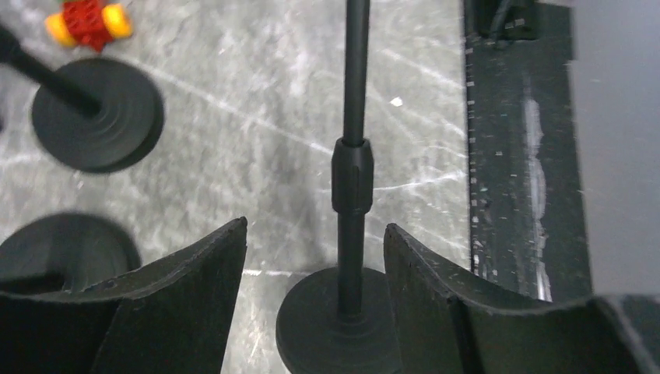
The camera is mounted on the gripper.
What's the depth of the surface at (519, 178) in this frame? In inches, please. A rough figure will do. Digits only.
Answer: 13
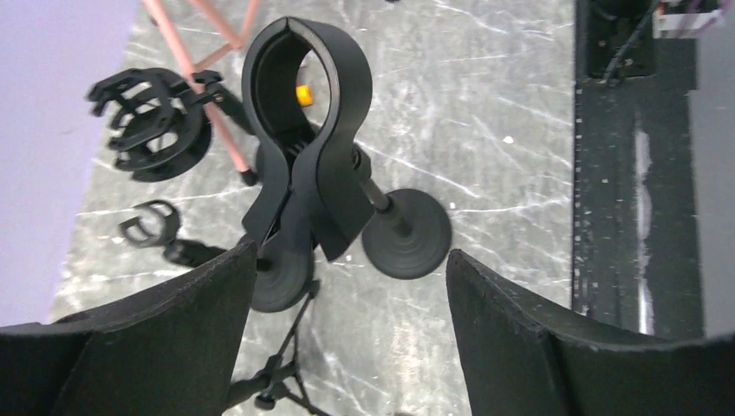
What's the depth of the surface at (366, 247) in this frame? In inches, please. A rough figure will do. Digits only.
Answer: 18
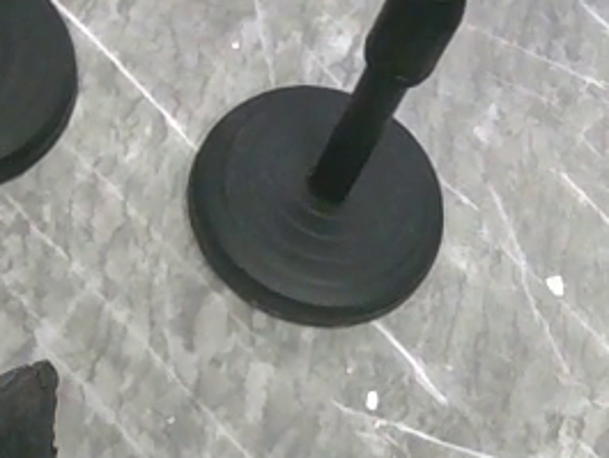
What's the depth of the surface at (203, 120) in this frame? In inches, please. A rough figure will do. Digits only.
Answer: 17
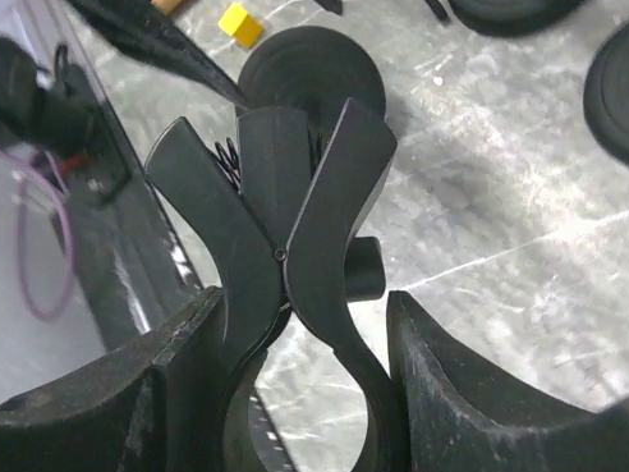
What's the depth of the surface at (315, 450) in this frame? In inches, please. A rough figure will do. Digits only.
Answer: 15
